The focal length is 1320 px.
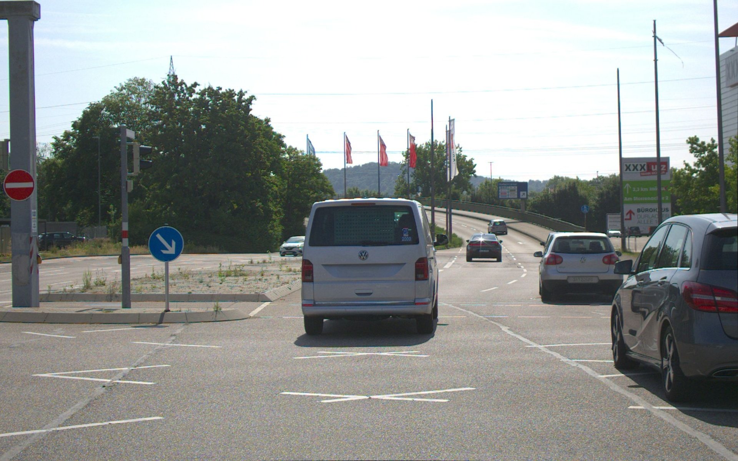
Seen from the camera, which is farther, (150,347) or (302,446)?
(150,347)

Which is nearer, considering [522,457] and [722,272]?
[522,457]

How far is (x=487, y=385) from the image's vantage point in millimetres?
12136

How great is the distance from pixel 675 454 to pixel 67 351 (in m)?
9.81

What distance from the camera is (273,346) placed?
16.9 metres

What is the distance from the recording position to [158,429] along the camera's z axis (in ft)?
31.9

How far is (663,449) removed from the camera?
858 cm

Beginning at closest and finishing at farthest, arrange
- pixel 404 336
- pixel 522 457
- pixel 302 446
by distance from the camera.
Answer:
1. pixel 522 457
2. pixel 302 446
3. pixel 404 336

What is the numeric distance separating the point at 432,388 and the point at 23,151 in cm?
1562

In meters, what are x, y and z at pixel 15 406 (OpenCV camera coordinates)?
(-2.93, 1.50, 11.00)

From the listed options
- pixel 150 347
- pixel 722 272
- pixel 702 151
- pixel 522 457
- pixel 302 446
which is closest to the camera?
pixel 522 457

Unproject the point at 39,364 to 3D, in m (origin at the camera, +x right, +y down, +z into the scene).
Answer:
(-3.60, 1.52, 14.50)

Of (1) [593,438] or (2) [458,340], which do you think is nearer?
(1) [593,438]

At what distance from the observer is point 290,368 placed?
13850mm

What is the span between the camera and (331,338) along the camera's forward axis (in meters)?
18.2

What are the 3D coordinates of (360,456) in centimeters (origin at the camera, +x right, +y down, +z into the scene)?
(-4, 148, 853)

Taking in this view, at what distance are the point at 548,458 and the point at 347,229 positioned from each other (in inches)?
377

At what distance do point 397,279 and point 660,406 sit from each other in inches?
288

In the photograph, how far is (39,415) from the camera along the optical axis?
34.7 ft

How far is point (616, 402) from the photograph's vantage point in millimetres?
10730

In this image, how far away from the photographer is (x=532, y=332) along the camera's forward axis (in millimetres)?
18826

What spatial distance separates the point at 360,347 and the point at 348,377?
11.9 feet

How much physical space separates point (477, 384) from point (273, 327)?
27.2ft
